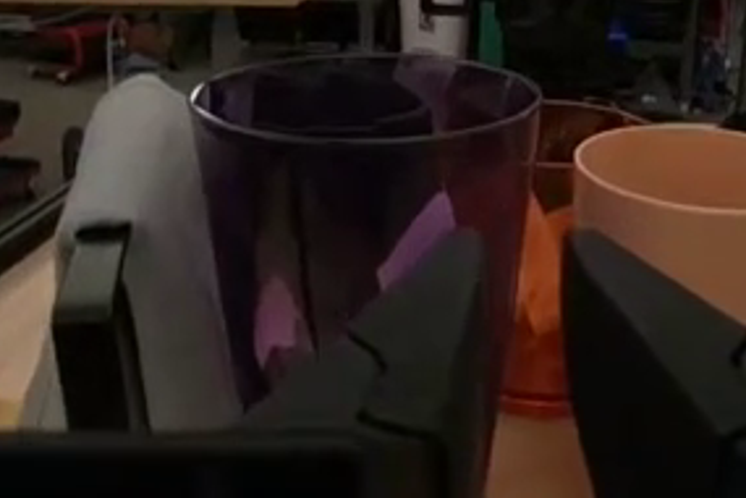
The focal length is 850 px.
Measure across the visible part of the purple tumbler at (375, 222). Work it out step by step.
Real size ≈ 7.3 cm
Edge pixels: (212, 235), (523, 211)
Apparent size = √((523 - 212)² + (235 - 211)²) = 312 px
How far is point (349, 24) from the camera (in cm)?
506.9
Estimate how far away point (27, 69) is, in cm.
428.1
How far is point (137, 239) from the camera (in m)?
0.18
